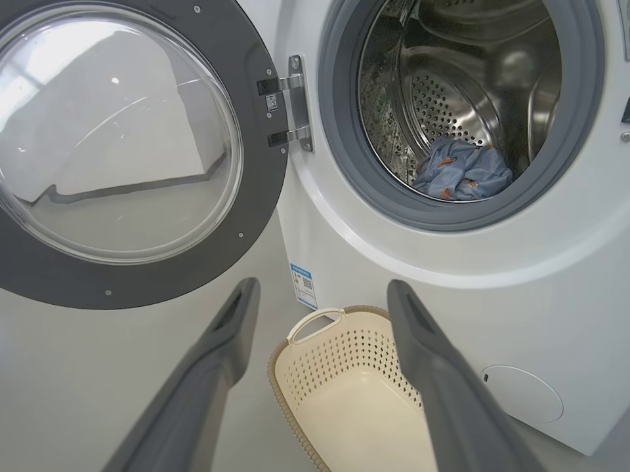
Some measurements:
Input: In this photo, does point (332, 356) lie less than 0.4 m from the point the shot was taken from? True or false?
Output: False
Input: How far is the cream basket at (314, 374) from where the picture was taken (m)?
Output: 0.555 m
Input: distance the cream basket at (314, 374) and point (153, 375)
Answer in m.
Output: 0.337 m
Input: Need the farther of point (153, 375) and the washing machine at (550, 276) from the camera.
Output: Point (153, 375)
